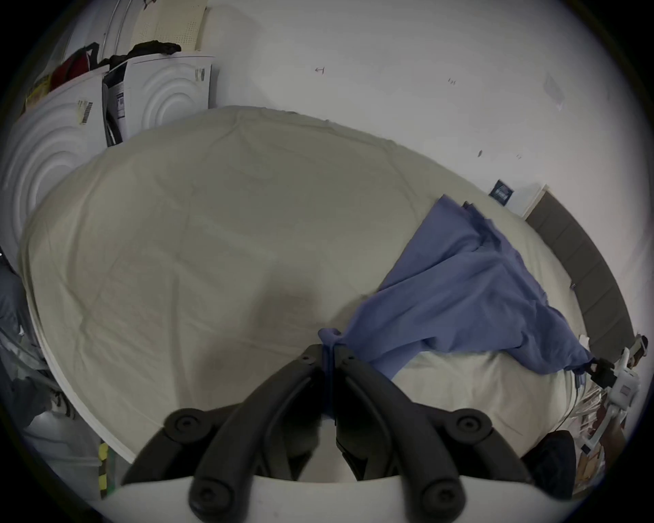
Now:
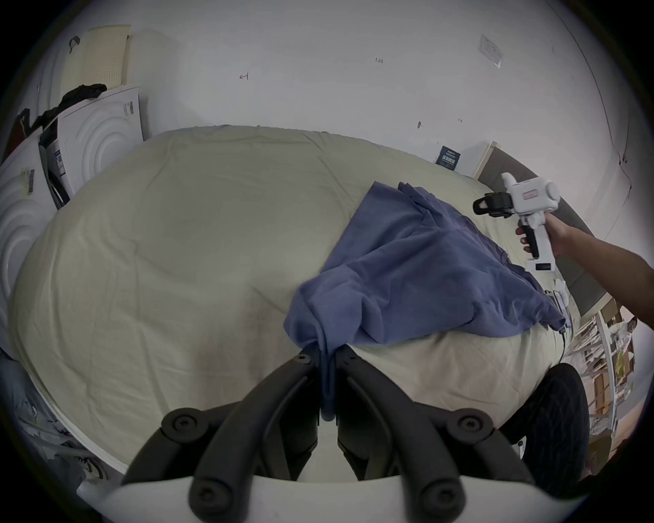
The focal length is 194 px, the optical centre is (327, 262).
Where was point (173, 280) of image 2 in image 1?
[231, 229]
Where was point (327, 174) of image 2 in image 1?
[398, 176]
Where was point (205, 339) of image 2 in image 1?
[257, 301]
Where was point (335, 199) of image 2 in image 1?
[407, 200]
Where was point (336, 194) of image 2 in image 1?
[407, 196]
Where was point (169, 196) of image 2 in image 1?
[237, 155]
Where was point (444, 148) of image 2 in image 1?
[498, 182]
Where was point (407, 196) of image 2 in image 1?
[471, 216]
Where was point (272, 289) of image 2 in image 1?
[346, 265]
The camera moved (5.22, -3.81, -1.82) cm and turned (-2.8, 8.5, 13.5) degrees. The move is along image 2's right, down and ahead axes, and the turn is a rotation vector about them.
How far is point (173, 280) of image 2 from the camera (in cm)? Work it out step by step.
In image 1: (231, 229)
Lens distortion: too large to triangulate
Depth: about 18.9 cm
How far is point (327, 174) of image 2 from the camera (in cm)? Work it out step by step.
In image 1: (398, 176)
Lens distortion: too large to triangulate
Depth: about 44.1 cm
